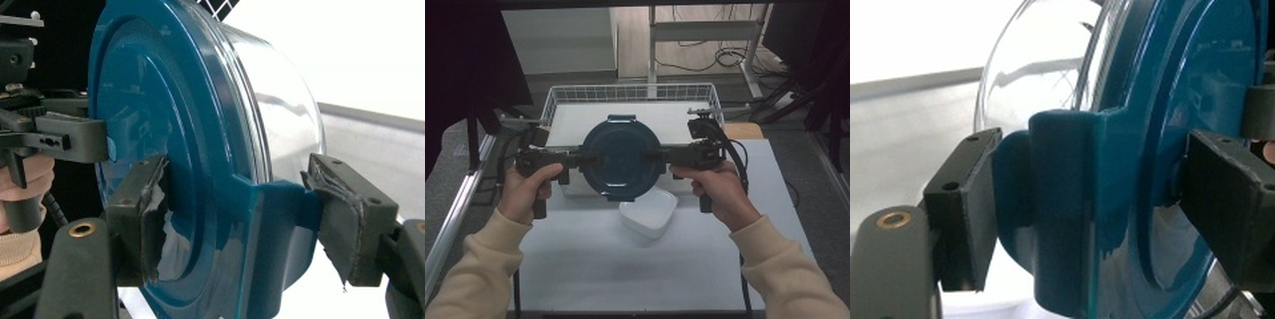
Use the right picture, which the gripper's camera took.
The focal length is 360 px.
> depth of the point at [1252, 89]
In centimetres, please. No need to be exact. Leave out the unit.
15
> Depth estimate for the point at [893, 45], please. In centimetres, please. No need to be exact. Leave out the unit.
44
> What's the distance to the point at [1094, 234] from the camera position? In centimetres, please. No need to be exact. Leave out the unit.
9
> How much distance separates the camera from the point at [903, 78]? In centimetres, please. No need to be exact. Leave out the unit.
41
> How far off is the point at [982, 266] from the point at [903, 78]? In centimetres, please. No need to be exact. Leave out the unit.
38
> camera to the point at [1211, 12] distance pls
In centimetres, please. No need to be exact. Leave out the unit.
11
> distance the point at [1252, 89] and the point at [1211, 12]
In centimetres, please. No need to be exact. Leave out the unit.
6
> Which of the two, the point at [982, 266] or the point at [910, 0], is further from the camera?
point at [910, 0]
